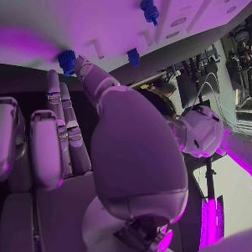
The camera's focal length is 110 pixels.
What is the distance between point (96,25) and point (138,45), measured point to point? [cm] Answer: I'd say 10.8 centimetres.
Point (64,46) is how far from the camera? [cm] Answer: I'd estimate 9.3 centimetres.
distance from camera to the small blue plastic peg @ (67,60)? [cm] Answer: The camera is 10.3 centimetres from the small blue plastic peg @ (67,60).
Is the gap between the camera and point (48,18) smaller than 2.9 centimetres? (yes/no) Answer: no
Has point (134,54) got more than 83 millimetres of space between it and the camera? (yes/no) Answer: yes
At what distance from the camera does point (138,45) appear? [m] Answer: I'd estimate 0.178 metres.
